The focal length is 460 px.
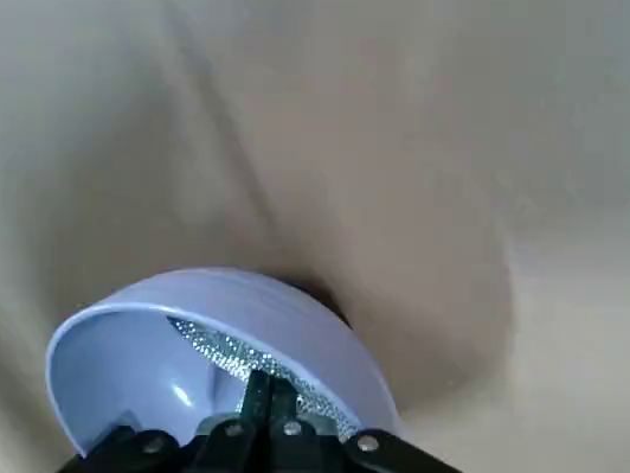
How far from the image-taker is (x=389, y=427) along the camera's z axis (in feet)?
0.45

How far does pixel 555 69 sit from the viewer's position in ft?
0.38

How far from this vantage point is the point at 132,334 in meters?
0.19

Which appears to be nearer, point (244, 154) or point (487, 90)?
point (487, 90)

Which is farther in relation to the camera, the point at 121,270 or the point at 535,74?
the point at 121,270

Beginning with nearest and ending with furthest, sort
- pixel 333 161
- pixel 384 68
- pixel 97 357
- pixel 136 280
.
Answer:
1. pixel 384 68
2. pixel 333 161
3. pixel 97 357
4. pixel 136 280

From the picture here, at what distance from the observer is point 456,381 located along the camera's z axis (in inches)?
7.05

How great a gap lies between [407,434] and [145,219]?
0.15 meters

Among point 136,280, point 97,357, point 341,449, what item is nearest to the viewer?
point 341,449

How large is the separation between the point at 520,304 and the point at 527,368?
0.093 feet

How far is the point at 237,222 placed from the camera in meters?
0.17

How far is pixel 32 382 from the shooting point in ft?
0.99

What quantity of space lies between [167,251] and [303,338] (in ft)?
0.29

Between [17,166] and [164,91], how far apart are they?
0.10 meters

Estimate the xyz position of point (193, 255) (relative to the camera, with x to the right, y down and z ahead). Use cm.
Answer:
(-5.1, 0.8, 19.2)

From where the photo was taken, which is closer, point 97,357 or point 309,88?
point 309,88

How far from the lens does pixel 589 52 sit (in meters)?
0.11

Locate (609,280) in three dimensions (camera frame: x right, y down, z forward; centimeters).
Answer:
(8.8, 1.3, 13.9)

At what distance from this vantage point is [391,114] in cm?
13.5

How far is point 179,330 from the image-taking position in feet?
0.62

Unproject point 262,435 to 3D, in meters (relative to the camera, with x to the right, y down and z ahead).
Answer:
(-0.013, 0.051, 0.117)

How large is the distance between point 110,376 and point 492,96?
0.575 ft

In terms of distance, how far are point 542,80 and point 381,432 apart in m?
0.10
